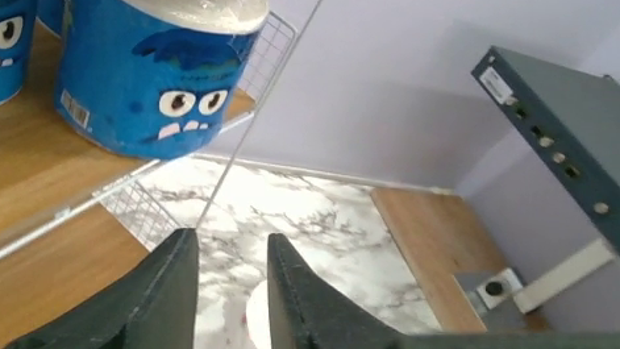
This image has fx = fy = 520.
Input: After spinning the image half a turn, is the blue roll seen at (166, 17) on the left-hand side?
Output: No.
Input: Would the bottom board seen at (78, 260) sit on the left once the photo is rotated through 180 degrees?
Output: No.
